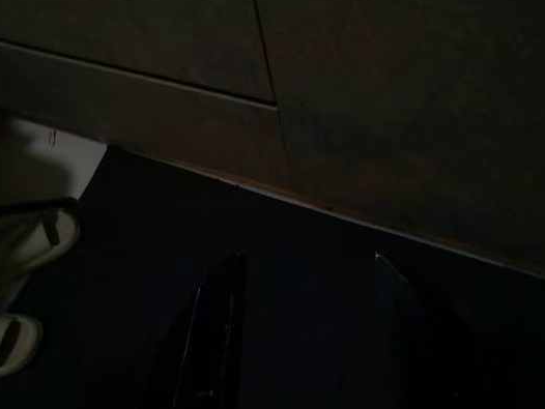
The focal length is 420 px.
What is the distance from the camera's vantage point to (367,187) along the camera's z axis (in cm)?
61.1

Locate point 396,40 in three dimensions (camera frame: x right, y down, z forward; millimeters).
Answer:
(104, -138, 350)

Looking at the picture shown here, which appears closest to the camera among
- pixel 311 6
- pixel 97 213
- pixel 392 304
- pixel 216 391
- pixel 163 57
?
pixel 216 391

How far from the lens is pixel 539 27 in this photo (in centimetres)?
29.4

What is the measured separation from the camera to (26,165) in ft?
3.095

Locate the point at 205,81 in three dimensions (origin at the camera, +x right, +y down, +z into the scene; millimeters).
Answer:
(-82, -152, 514)

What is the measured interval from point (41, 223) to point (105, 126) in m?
0.235

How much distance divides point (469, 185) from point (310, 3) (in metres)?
0.297

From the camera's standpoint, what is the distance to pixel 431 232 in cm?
67.3

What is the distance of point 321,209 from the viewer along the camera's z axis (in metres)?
0.755

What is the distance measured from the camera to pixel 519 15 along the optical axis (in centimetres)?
29.2

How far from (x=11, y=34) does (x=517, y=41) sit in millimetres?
637

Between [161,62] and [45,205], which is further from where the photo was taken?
[45,205]

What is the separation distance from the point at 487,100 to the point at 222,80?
0.944 feet

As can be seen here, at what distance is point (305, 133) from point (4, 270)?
67.9cm

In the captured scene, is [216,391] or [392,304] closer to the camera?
[216,391]

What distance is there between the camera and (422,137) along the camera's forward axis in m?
0.453

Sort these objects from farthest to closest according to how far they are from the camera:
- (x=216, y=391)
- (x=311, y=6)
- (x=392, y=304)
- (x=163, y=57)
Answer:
(x=163, y=57)
(x=311, y=6)
(x=392, y=304)
(x=216, y=391)

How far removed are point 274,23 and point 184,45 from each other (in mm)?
127

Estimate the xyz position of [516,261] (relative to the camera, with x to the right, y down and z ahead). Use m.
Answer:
(0.385, 0.090, 0.656)

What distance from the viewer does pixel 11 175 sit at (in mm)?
935

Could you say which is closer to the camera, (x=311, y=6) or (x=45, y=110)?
(x=311, y=6)

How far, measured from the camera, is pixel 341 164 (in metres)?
0.574
